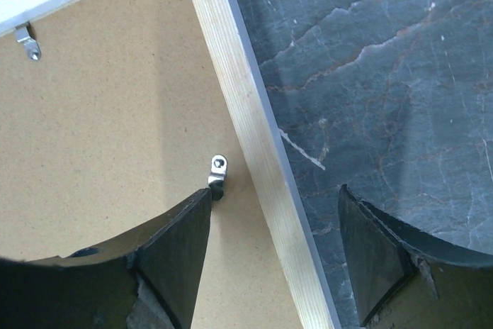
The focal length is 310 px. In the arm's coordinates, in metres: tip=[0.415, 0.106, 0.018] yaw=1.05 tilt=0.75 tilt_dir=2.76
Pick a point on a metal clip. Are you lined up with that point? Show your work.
Metal clip: pixel (218, 174)
Going straight down, the gripper lands at: (274, 194)
Error right in the image ≈ -0.027 m
Error up in the image ≈ 0.009 m
Image right, in the arm's axes = (cos(yaw), sin(yaw)) = (cos(1.05), sin(1.05)) = (0.498, 0.867)
Image up, in the arm's axes = (-sin(yaw), cos(yaw)) = (-0.867, 0.498)
Move = error right × image right + error up × image up = -0.027 × (0.498, 0.867) + 0.009 × (-0.867, 0.498) = (-0.021, -0.019) m
Goal = tip + move = (0.415, 0.106) + (-0.021, -0.019) = (0.394, 0.087) m
Distance to move = √((-0.021)² + (-0.019)²) = 0.028 m
Lined up (within 0.02 m)? 0.028 ≥ 0.02, so no
